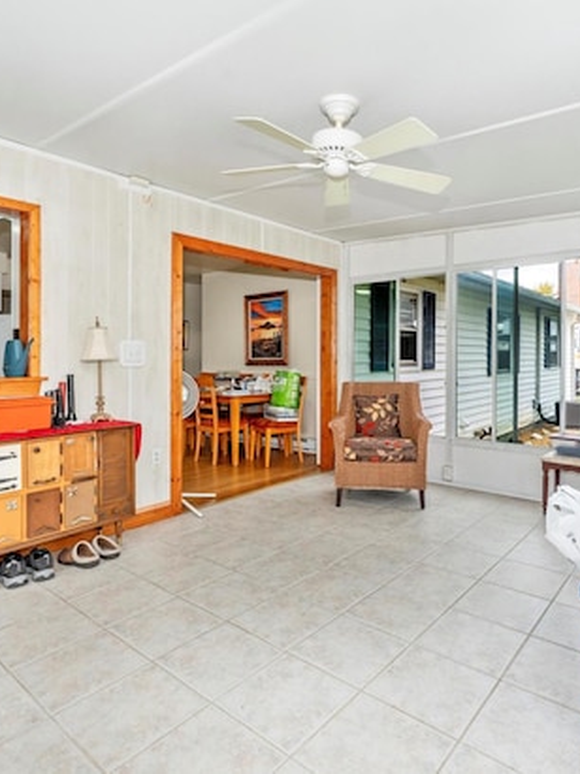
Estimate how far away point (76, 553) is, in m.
3.21
